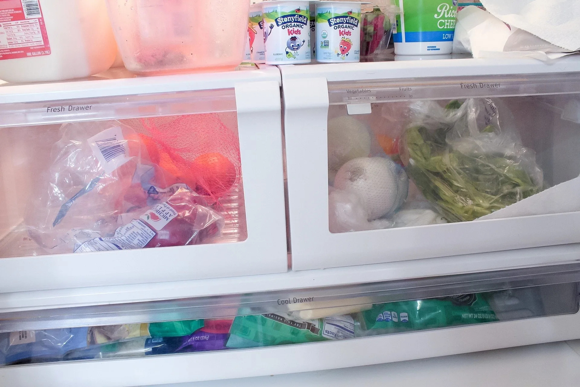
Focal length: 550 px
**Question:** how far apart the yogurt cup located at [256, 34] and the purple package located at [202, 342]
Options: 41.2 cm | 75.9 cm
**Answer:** 41.2 cm

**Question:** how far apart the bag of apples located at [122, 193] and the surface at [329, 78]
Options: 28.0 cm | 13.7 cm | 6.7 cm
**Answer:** 28.0 cm

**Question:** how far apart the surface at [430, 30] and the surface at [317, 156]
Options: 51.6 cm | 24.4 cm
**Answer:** 24.4 cm

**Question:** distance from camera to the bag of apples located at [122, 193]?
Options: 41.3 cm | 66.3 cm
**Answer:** 66.3 cm

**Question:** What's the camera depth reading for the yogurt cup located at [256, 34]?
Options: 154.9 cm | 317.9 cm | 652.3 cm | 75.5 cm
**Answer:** 75.5 cm

